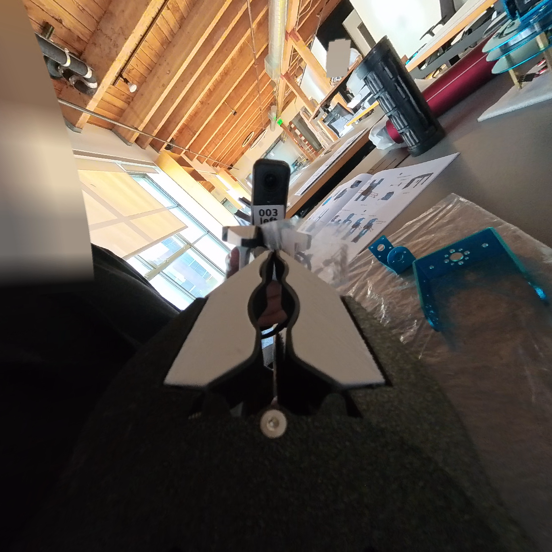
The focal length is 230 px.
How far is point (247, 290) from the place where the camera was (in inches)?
3.91

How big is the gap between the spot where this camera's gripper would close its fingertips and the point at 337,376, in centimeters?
9.9

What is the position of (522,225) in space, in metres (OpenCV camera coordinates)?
(0.187, -0.038, 0.175)

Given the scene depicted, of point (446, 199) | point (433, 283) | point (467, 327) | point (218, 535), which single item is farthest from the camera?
point (446, 199)

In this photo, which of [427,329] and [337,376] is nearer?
[337,376]

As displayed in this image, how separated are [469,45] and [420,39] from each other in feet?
15.11

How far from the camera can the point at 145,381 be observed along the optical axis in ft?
0.21

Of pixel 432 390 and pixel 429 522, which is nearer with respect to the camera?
pixel 429 522

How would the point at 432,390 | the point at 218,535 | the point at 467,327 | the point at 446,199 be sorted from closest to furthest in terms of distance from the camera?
1. the point at 218,535
2. the point at 432,390
3. the point at 467,327
4. the point at 446,199

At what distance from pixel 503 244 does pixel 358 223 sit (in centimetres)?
26.7

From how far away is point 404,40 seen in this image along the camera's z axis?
4718 mm

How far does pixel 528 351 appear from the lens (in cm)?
12.4

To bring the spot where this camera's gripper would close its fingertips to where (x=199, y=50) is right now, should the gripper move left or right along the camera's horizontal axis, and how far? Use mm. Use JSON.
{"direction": "left", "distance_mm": 1305}

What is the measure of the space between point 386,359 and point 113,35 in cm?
420.0

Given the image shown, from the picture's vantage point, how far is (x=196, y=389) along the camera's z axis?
2.46 inches

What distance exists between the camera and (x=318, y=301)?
0.09 metres

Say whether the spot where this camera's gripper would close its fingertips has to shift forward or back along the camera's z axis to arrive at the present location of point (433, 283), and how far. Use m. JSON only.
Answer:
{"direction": "forward", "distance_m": 0.047}

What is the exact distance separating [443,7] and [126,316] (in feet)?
20.50

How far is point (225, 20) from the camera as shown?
376.3cm

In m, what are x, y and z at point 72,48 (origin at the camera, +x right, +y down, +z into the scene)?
(-2.231, -2.499, 2.540)

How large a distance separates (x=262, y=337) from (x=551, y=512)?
0.23 meters

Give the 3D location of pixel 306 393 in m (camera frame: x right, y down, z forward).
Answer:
(0.010, 0.037, 0.072)

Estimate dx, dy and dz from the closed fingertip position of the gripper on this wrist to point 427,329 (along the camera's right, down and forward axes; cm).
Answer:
(11.5, 5.6, 2.3)

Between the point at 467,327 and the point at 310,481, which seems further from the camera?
the point at 467,327

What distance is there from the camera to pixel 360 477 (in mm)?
44

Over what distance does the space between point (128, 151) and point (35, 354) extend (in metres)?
4.83

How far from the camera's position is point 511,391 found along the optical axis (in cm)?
11.8
